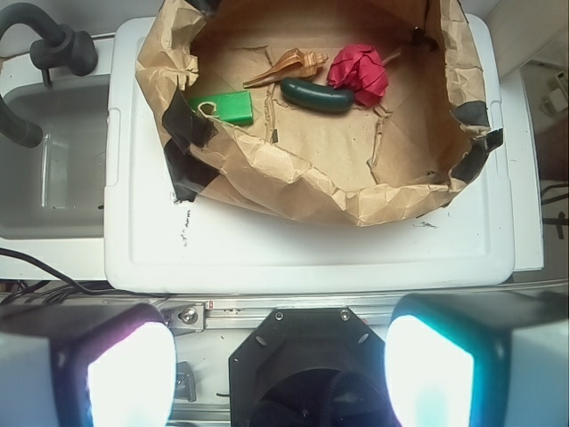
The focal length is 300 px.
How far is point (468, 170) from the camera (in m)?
0.176
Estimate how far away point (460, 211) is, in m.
0.286
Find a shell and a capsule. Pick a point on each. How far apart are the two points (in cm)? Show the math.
Shell: pixel (289, 67), depth ~ 28.4 cm
Capsule: pixel (318, 94), depth ~ 28.3 cm
Difference across the image ~ 3.9 cm
Depth difference = 28.4 - 28.3 = 0.1 cm
Total distance = sqrt(difference across the image**2 + depth difference**2) = sqrt(3.9**2 + 0.1**2) = 3.9 cm
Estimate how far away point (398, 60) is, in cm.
29.7
